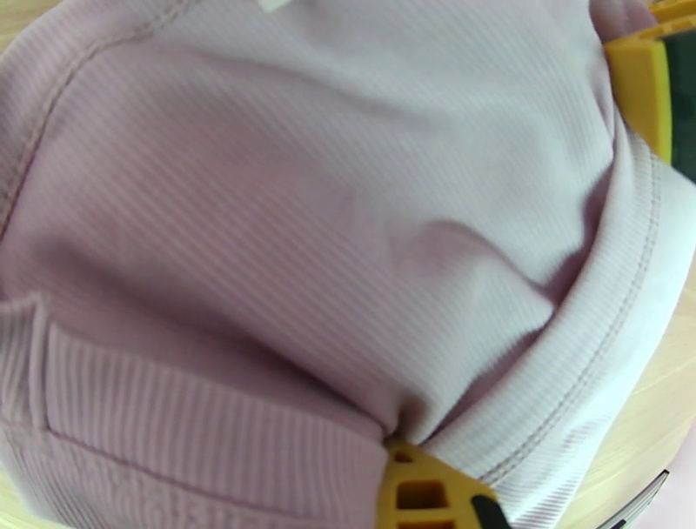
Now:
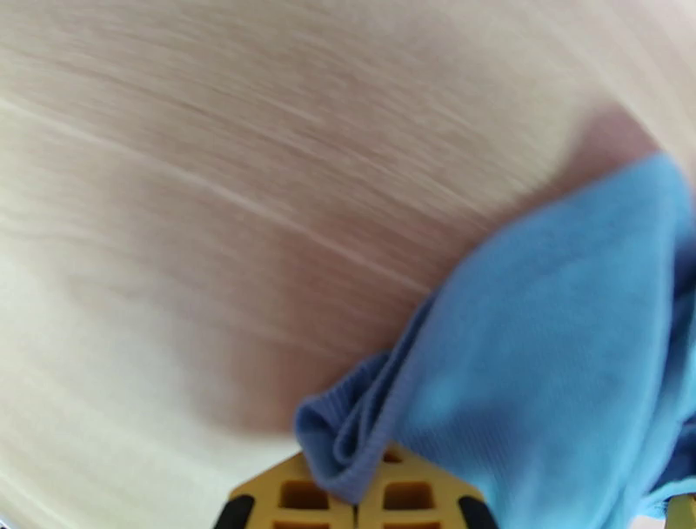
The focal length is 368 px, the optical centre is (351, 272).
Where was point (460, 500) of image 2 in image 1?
on the gripper
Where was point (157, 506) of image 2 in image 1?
out of view
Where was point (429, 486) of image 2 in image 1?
on the gripper
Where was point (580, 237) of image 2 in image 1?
out of view
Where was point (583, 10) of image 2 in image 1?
out of view
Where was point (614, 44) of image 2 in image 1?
out of view
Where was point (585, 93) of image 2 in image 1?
out of view
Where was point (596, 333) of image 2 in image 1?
out of view
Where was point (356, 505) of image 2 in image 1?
on the gripper
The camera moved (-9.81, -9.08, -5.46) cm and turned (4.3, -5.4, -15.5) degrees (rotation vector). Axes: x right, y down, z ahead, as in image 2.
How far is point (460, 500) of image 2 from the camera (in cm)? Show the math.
Match in image 1: it moves with the camera, so can't triangulate
Depth by eye ≈ 5.8 cm
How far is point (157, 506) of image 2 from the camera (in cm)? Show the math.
Match in image 1: out of view, so can't triangulate
Depth by eye ≈ 9.9 cm
